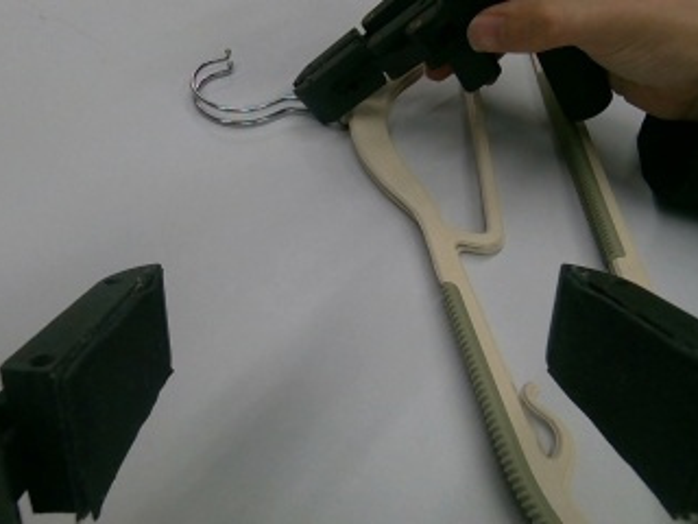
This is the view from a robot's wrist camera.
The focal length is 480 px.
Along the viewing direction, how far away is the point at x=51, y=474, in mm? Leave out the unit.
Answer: 61
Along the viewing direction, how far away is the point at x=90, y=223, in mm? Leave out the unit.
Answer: 181
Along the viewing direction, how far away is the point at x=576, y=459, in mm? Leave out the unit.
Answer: 161
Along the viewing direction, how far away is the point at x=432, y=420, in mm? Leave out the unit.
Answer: 159
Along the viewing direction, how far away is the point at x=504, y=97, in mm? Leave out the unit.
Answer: 283
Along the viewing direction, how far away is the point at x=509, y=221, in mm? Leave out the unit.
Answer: 222
